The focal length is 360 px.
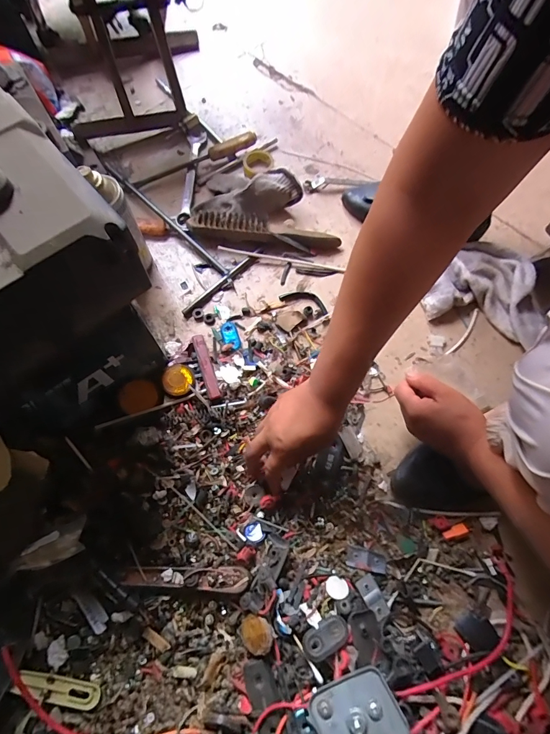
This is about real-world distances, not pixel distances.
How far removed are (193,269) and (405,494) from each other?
18.31 inches

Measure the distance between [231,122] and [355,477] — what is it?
72.4 cm

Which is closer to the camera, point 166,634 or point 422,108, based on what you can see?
point 422,108

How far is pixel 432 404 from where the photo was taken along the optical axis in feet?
1.409

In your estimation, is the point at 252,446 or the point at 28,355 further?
the point at 252,446

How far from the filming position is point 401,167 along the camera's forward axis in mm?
270

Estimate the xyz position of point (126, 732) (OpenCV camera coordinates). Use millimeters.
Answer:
(-158, 389, 382)

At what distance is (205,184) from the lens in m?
0.666

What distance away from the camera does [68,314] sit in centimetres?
33.4

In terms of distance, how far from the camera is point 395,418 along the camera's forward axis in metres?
0.521

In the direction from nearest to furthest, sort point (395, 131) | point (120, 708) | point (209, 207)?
point (120, 708) < point (209, 207) < point (395, 131)

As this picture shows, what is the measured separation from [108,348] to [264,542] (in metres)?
0.296

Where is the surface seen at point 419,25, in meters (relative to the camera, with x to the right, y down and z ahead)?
(0.362, -0.853, 0.910)

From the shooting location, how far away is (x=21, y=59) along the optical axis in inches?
25.37

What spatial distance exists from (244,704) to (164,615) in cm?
12.2

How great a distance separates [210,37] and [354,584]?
1145 mm

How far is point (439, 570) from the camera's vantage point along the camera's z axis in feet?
1.472

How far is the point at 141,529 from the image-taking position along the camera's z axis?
44.5 centimetres

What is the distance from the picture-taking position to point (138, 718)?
0.386m

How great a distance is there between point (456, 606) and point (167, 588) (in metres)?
0.345

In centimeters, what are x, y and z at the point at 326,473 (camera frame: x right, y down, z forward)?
(6.8, 14.0, 47.5)

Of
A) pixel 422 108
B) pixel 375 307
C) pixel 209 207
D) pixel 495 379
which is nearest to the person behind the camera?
pixel 422 108

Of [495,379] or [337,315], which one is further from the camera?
[495,379]
